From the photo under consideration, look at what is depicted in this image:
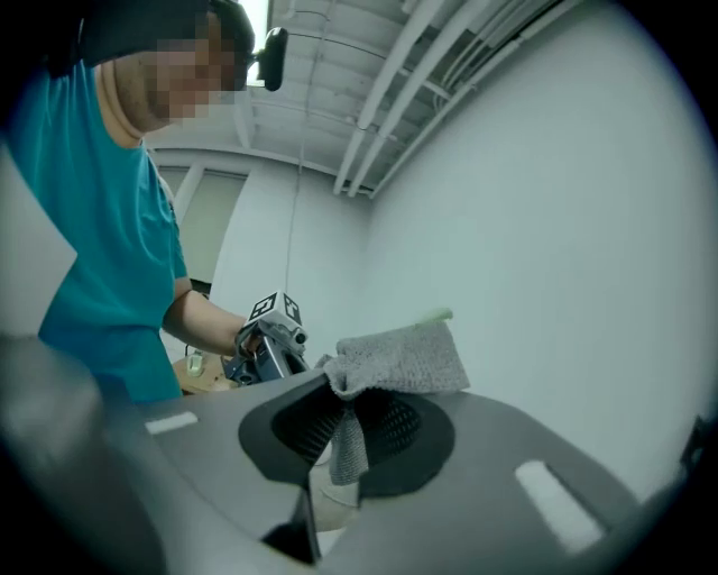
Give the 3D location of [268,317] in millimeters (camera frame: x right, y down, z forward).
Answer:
(-133, 50, 241)

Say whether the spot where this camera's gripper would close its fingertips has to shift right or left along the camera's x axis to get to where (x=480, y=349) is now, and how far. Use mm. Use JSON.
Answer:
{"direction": "right", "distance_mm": 448}

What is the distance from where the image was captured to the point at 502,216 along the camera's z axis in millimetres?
495

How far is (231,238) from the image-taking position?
1.539 m

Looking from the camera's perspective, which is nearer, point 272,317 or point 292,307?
point 272,317

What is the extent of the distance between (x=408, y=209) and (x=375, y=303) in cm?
78.6

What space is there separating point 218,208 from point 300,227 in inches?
43.86

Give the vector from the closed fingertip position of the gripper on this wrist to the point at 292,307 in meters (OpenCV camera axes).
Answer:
(-0.108, -0.012, 0.191)

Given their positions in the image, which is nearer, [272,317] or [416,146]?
[272,317]

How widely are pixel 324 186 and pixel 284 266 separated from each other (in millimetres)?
1097

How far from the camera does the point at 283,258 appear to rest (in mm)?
1702

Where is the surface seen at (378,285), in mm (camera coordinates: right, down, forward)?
(192, 9, 1402)

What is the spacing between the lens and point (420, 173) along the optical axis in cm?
108.1

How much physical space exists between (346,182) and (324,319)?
162.8 centimetres

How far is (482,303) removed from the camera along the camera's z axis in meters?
0.535

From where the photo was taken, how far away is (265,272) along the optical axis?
163.7cm

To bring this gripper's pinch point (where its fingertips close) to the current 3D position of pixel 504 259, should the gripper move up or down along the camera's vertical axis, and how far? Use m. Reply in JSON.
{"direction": "up", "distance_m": 0.139}

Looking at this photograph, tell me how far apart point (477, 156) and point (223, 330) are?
1.143m

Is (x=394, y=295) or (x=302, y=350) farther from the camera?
(x=394, y=295)

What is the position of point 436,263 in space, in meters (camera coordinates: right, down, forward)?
(0.415, -0.109, 0.814)

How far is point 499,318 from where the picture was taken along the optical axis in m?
0.461

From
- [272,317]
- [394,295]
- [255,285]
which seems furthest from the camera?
[255,285]

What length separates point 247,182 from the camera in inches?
63.69

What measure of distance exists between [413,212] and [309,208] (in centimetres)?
124.6

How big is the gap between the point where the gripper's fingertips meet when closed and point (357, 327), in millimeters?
1591

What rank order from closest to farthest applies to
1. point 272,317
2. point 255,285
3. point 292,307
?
1. point 272,317
2. point 292,307
3. point 255,285

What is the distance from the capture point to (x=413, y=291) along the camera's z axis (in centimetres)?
95.7
